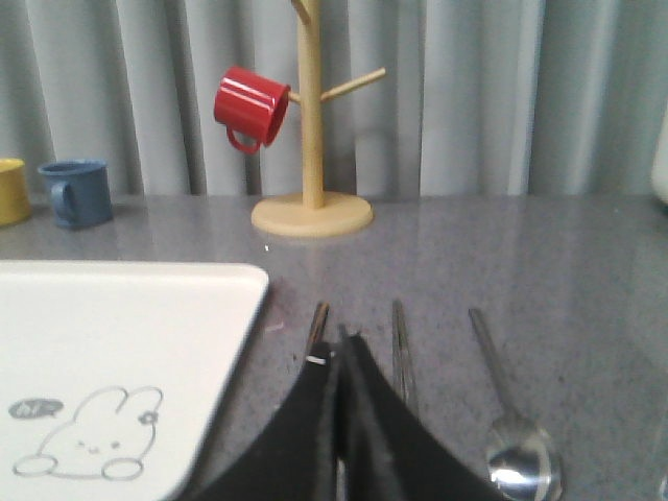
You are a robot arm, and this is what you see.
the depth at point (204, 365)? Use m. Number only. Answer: 0.344
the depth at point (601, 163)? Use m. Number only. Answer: 0.701
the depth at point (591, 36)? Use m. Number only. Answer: 0.636
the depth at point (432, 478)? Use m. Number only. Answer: 0.065
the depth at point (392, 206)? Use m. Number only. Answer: 0.672
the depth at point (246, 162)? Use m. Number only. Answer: 0.752
